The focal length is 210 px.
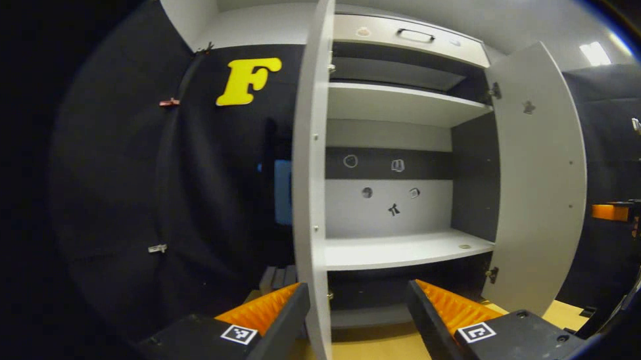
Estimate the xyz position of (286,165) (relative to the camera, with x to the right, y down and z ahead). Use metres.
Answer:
(-0.146, -0.069, 0.899)

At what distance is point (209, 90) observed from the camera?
83.0 cm

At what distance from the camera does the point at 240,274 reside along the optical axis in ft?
2.739

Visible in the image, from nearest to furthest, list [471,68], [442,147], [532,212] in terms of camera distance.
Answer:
[532,212], [471,68], [442,147]

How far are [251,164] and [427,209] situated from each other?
73.4 cm

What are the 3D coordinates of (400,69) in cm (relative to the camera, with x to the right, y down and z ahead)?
(23.4, -40.5, 54.8)

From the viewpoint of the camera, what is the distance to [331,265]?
0.410m

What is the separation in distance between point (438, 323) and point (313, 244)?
5.23 inches

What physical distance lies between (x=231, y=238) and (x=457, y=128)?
104.5cm

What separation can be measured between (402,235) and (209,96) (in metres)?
1.064

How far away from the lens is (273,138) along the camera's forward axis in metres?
0.891

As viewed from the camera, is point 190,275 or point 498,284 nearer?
point 498,284

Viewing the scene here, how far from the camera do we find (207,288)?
790mm

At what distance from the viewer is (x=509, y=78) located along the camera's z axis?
12.53 inches

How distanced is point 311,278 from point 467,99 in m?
0.735

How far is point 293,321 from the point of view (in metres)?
0.100

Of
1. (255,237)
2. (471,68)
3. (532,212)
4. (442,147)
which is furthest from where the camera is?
(255,237)

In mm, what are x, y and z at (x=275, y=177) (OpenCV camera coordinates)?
(-193, -15, 889)

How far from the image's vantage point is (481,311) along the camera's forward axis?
0.064m

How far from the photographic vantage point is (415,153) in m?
0.683

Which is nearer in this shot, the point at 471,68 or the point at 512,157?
the point at 512,157

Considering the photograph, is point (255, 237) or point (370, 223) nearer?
point (370, 223)

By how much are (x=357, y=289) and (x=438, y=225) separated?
40.2cm
